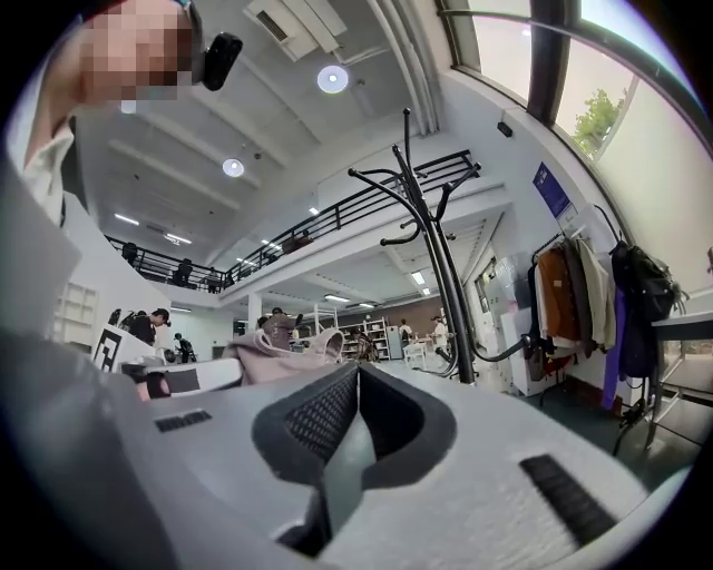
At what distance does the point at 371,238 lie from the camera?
2508 mm

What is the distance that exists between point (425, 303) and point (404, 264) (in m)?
2.866

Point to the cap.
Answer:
(284, 351)

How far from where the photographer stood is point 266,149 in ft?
12.040

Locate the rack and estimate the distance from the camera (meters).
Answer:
(435, 256), 0.374 meters

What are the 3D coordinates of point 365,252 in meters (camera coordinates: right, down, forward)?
(0.140, -0.427, 2.654)

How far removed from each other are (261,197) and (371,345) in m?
5.609

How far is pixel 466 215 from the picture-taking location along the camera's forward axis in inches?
75.91

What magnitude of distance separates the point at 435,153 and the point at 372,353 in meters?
4.087

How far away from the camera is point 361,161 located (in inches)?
135.93

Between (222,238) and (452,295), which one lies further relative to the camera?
(222,238)

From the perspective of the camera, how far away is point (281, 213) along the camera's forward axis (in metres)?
4.777

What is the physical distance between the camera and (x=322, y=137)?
142.83 inches

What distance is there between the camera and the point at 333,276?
415.0 centimetres

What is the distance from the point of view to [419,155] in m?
2.738

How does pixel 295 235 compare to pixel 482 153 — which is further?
pixel 295 235

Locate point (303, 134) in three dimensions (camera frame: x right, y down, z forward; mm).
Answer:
(-1428, -3859, 3542)

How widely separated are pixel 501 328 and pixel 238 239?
7.712 meters

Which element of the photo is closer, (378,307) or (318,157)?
(318,157)
